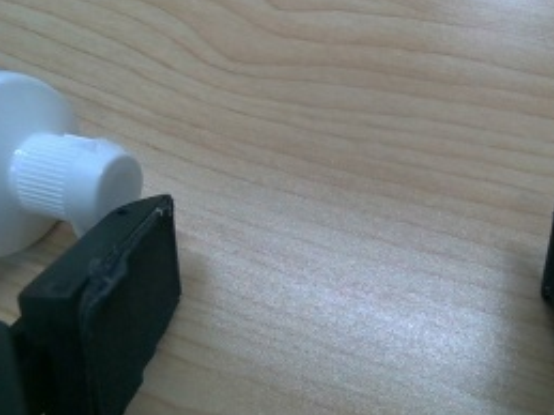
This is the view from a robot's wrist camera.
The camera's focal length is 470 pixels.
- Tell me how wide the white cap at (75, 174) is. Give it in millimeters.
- about 22 mm
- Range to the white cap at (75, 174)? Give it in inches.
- about 3.3 in
